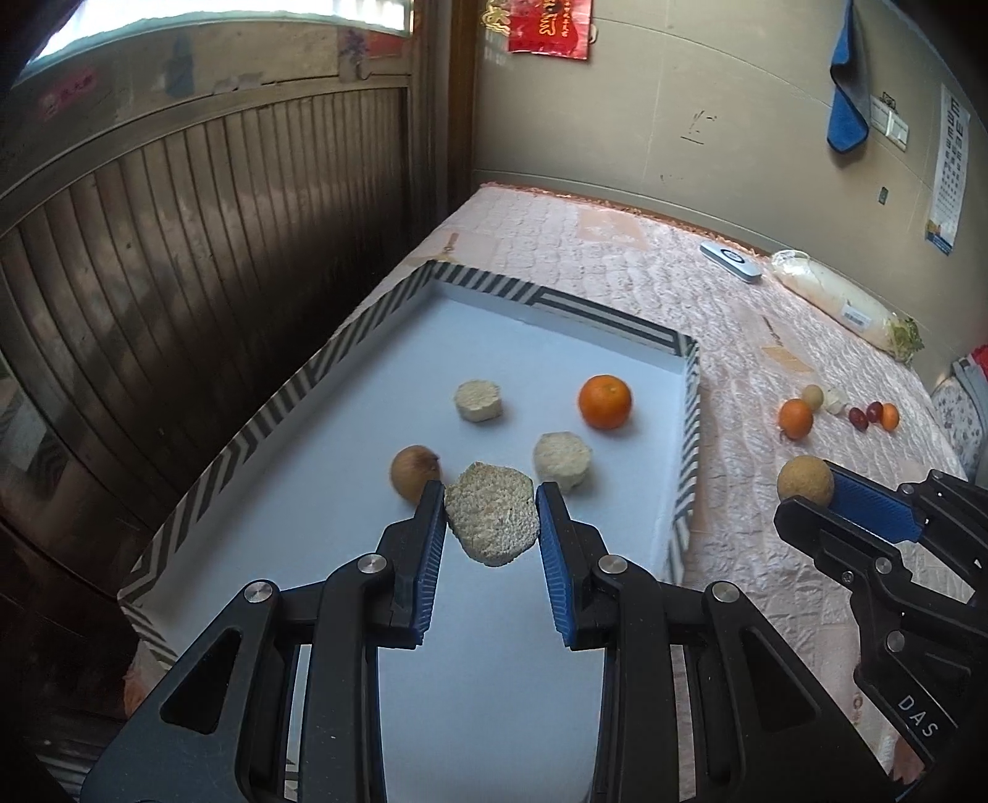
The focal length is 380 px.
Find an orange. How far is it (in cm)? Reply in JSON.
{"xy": [605, 397], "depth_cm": 21.5}
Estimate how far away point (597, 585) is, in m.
0.074
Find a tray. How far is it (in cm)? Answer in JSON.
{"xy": [492, 712], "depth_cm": 12.3}
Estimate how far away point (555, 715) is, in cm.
12.2
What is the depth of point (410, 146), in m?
0.525
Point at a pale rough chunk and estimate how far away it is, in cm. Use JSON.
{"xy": [492, 514], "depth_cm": 10.6}
